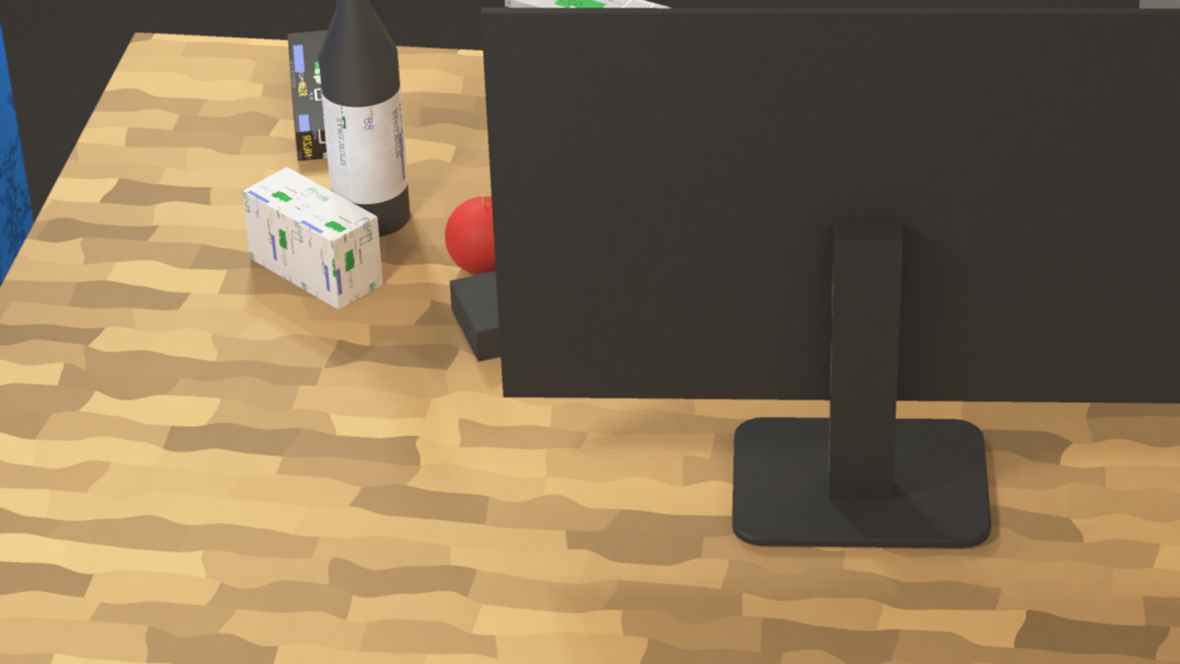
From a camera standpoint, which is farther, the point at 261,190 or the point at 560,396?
the point at 261,190

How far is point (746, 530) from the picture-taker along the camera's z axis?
2566mm

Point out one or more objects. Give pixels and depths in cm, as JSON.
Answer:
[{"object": "monitor", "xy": [839, 233], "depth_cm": 244.4}]

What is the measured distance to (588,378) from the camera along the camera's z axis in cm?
256.8

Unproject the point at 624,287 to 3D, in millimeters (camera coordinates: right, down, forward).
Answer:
(29, -37, 2510)

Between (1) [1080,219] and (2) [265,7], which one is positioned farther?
(2) [265,7]

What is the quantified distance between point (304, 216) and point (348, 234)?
0.168ft

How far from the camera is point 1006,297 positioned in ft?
8.19

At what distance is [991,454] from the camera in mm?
2655

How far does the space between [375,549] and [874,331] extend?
464 millimetres

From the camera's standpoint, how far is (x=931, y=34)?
2.35m

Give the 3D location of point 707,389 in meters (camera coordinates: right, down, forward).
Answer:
(0.100, 0.049, 2.569)

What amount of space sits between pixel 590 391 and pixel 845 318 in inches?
9.33

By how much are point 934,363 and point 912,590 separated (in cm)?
19.1

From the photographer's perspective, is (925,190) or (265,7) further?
(265,7)

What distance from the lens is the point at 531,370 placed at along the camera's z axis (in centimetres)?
256.6

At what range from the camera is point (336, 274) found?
9.307 ft

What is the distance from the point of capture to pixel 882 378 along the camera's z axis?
8.264ft
